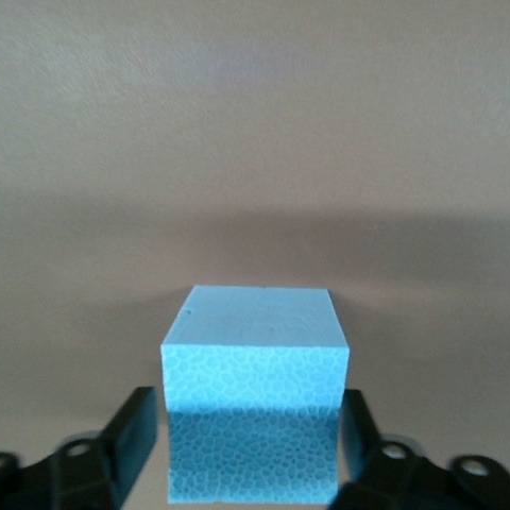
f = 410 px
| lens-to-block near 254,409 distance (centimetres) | 13.6 |
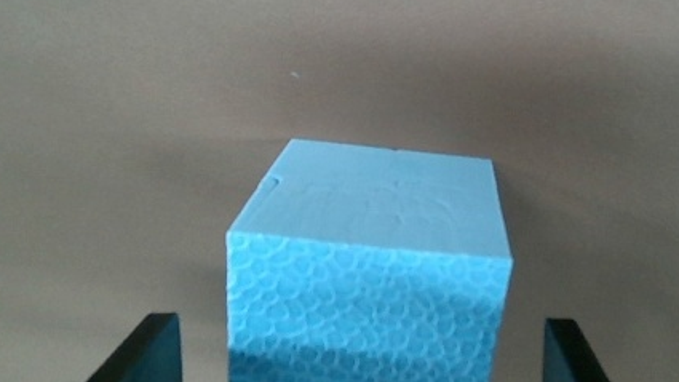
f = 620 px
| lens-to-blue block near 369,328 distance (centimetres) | 12.2 |
